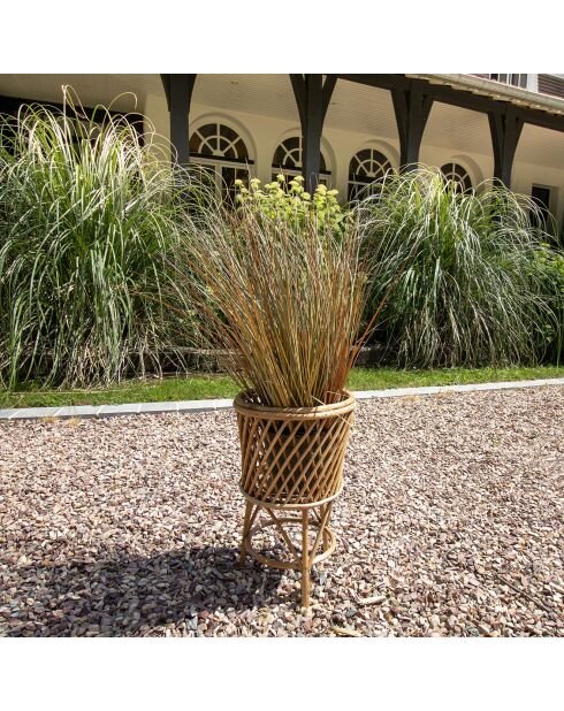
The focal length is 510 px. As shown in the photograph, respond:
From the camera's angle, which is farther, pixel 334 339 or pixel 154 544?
pixel 154 544

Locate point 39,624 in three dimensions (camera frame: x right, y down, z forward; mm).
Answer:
(-630, 699, 1313)

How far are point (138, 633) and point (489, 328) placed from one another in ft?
15.1

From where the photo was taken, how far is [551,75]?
11.1 m

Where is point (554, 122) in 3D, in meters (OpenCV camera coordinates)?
(4.69, -4.01, 8.70)

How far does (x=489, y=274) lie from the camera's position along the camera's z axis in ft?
16.2

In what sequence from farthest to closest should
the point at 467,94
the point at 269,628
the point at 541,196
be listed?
the point at 541,196
the point at 467,94
the point at 269,628

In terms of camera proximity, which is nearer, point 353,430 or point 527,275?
point 353,430

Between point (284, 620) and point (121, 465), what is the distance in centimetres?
133

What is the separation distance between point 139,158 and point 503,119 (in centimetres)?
672

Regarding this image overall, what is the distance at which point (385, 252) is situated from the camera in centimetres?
504

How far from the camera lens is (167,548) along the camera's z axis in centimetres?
167

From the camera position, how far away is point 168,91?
19.0 ft

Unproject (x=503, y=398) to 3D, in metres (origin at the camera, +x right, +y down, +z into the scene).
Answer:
(1.73, 0.34, 3.93)

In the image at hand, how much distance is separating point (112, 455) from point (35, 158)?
2.60 m

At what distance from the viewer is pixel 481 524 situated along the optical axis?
1.90 metres

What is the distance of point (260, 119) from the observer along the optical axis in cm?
857

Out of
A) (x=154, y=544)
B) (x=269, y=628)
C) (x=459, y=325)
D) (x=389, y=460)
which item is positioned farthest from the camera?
(x=459, y=325)

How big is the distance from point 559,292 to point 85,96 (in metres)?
7.04

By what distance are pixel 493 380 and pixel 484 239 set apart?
1.54m

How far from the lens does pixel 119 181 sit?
3896 millimetres

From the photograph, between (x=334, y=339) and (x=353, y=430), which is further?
(x=353, y=430)

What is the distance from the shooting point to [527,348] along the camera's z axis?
17.7ft
